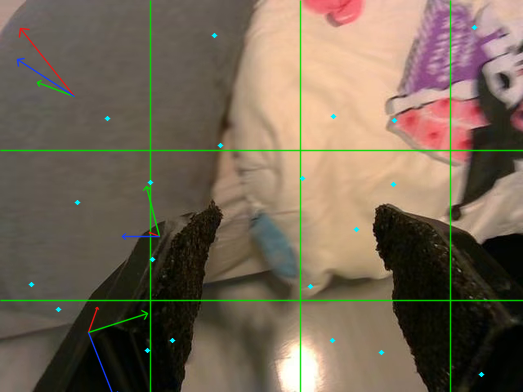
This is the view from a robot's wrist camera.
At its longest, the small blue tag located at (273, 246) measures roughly 7.5 cm.
